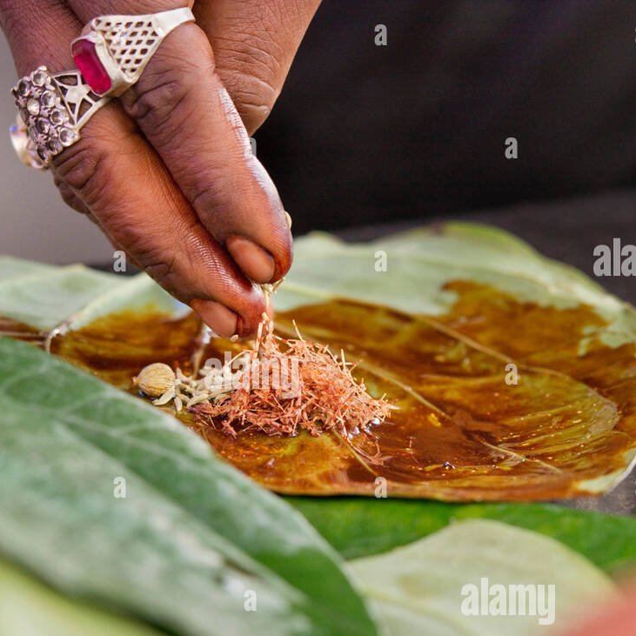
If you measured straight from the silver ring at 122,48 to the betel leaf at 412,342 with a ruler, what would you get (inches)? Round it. ~4 inches.
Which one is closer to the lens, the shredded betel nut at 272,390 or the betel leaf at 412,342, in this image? The shredded betel nut.
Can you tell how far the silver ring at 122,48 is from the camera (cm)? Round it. ~25 centimeters.
